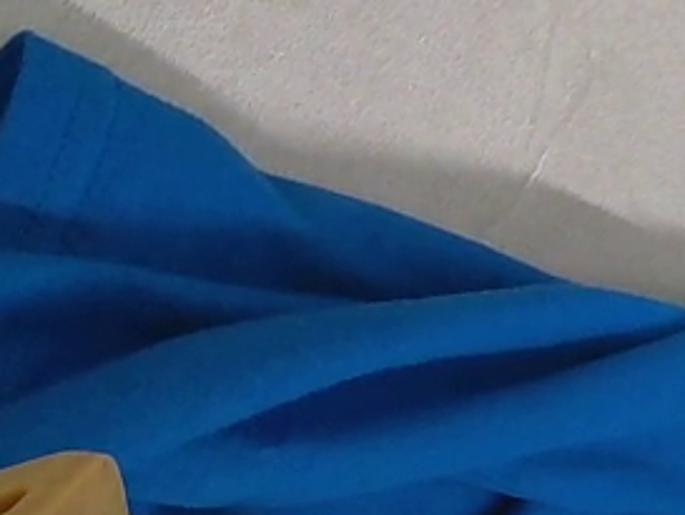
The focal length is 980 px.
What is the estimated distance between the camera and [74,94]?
0.540ft

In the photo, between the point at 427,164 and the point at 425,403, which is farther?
the point at 427,164

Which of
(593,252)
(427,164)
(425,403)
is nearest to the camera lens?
(425,403)

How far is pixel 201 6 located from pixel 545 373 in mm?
105

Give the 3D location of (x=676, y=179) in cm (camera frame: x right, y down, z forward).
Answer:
(9.1, -2.1, 26.0)

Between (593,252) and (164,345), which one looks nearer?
(164,345)

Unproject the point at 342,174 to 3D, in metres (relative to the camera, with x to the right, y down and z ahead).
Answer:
(0.000, -0.018, 0.212)

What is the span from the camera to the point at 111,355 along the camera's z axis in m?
0.174

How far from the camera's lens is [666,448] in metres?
0.241

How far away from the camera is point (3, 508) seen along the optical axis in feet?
0.283

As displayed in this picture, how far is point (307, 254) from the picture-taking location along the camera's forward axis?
0.634ft

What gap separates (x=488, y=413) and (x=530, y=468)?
1.38 inches

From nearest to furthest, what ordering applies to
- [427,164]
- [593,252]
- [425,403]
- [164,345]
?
[164,345] < [425,403] < [427,164] < [593,252]

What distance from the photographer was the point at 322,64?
20.4 centimetres

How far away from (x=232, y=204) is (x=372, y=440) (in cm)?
5.2

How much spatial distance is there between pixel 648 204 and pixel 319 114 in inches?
4.01

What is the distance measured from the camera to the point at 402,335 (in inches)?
7.10

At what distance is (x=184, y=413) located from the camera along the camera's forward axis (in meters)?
0.155

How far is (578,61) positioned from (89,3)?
12.0 centimetres

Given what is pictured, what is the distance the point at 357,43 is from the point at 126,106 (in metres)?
0.058

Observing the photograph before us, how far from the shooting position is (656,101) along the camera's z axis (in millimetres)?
252

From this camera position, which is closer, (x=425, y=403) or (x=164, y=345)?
(x=164, y=345)

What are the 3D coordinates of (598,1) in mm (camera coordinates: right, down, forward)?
(64, -64, 236)
